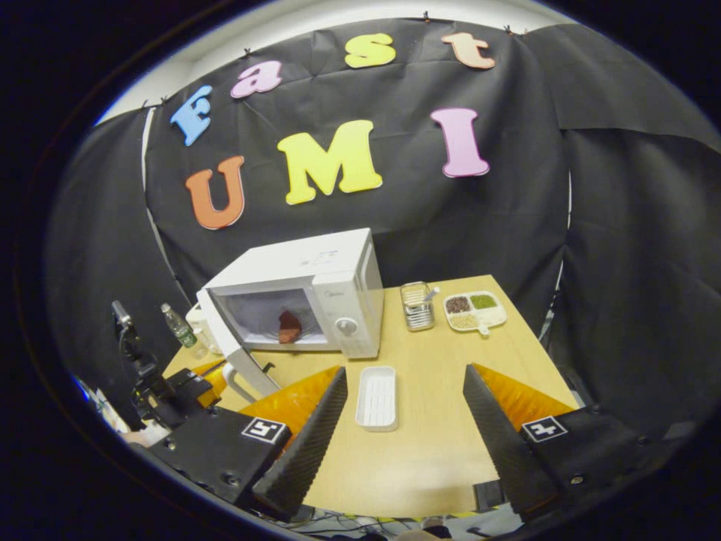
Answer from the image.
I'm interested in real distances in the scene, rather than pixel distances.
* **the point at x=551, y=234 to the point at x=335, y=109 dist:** 1.00 m
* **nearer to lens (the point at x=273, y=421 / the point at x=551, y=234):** the point at x=273, y=421
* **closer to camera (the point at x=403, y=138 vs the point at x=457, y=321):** the point at x=457, y=321
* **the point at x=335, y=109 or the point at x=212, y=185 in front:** the point at x=335, y=109
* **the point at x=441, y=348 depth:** 0.52 m
